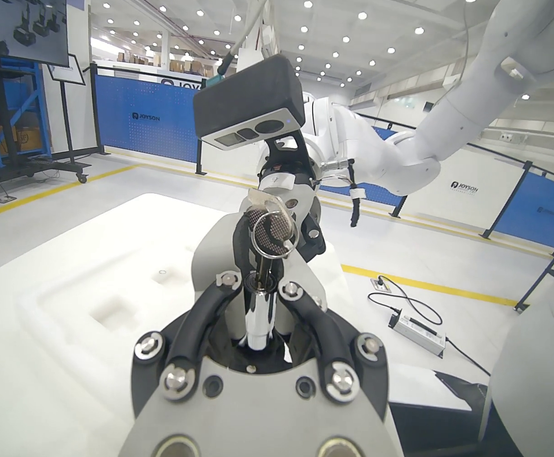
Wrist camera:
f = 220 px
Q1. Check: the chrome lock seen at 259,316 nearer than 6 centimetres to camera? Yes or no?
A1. no

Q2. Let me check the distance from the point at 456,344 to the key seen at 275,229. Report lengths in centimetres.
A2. roughly 170 centimetres

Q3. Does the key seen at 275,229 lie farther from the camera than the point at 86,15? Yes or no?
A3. no

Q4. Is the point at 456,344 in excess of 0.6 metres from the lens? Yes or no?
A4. yes

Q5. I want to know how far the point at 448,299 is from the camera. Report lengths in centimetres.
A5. roughly 167 centimetres

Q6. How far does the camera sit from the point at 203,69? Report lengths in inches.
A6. roughly 179 inches

